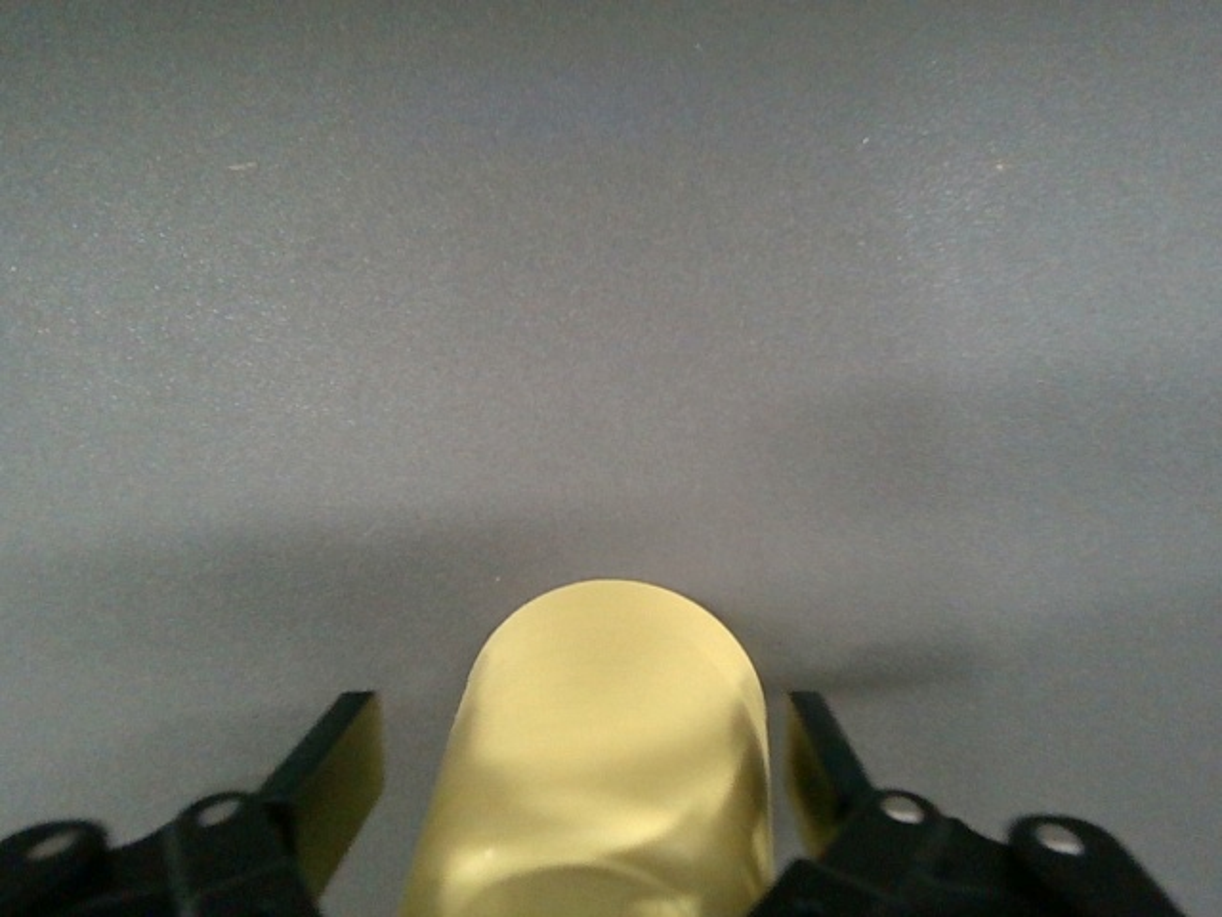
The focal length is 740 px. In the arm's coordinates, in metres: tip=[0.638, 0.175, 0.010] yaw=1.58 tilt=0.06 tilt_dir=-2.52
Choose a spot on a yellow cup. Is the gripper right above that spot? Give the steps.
Yellow cup: at (600, 791)
Spot straight below the gripper: (567, 730)
Gap right in the picture: about 0.010 m
Gap up in the picture: about 0.015 m, after correcting for the viewing angle (in raw pixels, the point is below the landing spot)
Picture right, in the arm's axes = (cos(yaw), sin(yaw)) = (cos(1.58), sin(1.58)) = (-0.009, 1.000)
Picture up, in the arm's axes = (-sin(yaw), cos(yaw)) = (-1.000, -0.009)
Move = gap right * picture right + gap up * picture up = 0.010 * (-0.009, 1.000) + 0.015 * (-1.000, -0.009) = (-0.015, 0.010) m
Goal = tip + move = (0.638, 0.175) + (-0.015, 0.010) = (0.623, 0.185) m
Distance to move = sqrt((-0.015)^2 + 0.010^2) = 0.018 m
Lined up (within 0.02 m)? 0.018 < 0.02, so yes
